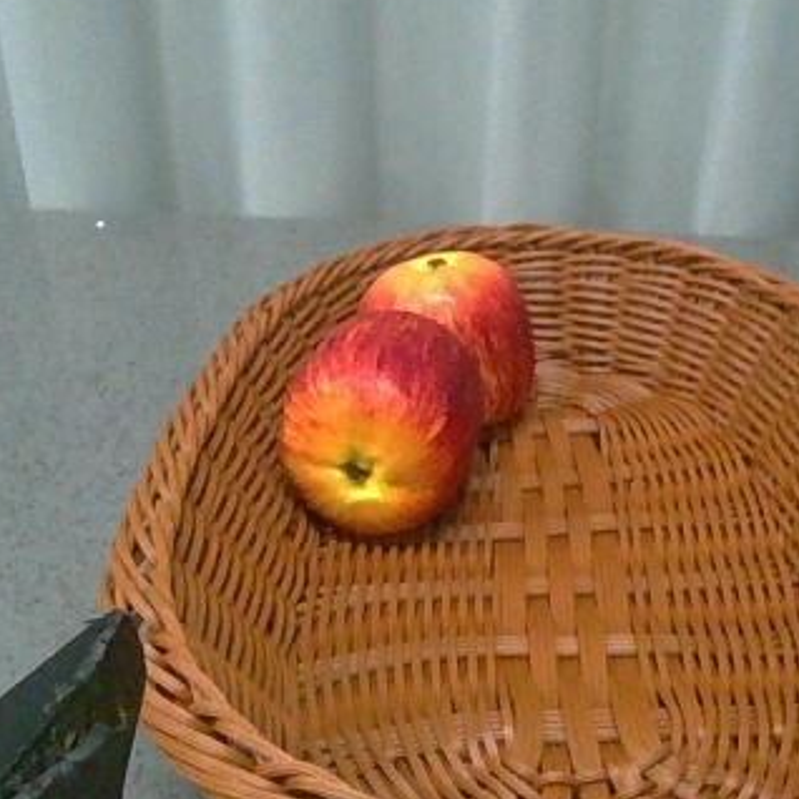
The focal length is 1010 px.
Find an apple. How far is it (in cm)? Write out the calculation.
Position in the image: (383, 403)
Endpoints: (380, 312), (380, 533)
Size in the image = 533 - 312 = 221 px
Actual size ≈ 7.4 cm
Distance from the camera = focal length · actual size / size in the image = 1010 · 7.4 / 221 = 33.8 cm
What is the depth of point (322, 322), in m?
0.400
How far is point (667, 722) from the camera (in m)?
0.274
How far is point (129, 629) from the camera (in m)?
0.097
